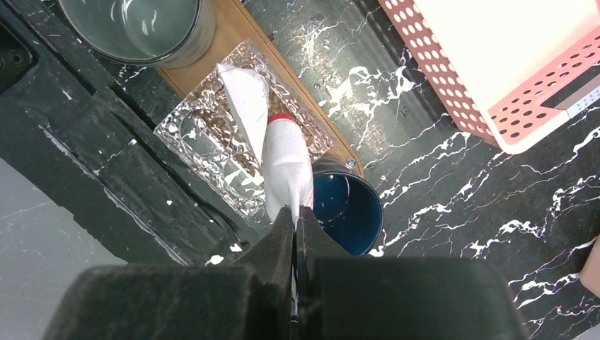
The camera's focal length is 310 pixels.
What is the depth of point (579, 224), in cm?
41.3
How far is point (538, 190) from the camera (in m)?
0.39
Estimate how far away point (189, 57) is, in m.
0.25
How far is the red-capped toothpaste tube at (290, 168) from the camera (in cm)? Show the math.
Real size ≈ 2.6 cm
Endpoints: (263, 171), (311, 167)
Apparent size = √((311 - 263)² + (171 - 167)²) = 48 px
Distance = focal length × real size / apparent size = 310 × 2.6 / 48 = 16.8 cm
